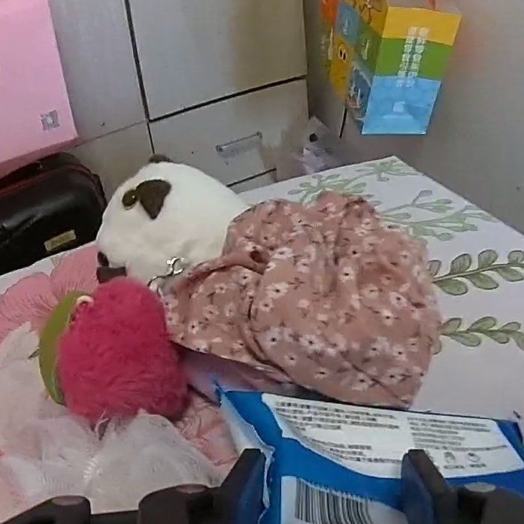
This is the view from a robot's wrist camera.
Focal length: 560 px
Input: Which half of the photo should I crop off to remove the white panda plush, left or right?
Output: left
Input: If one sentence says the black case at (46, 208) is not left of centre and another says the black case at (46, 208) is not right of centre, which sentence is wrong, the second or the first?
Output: the first
